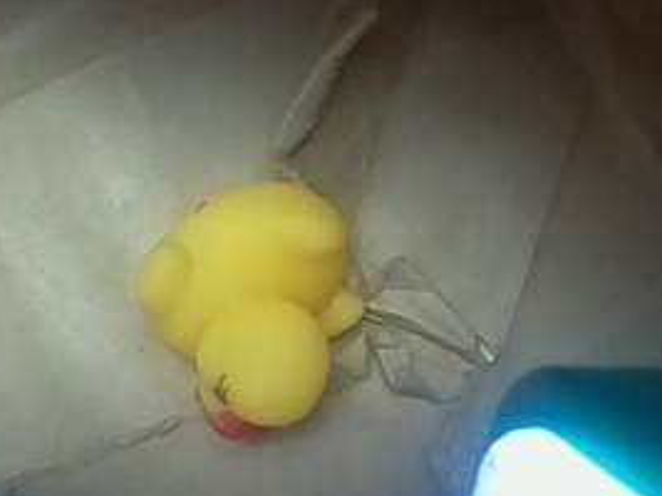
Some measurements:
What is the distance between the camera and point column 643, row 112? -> 14.2 cm
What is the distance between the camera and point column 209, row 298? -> 11.6 cm
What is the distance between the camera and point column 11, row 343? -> 13.4 cm
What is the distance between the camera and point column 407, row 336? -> 13.9 cm
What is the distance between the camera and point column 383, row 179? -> 14.1 cm
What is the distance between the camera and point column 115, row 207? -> 13.8 cm
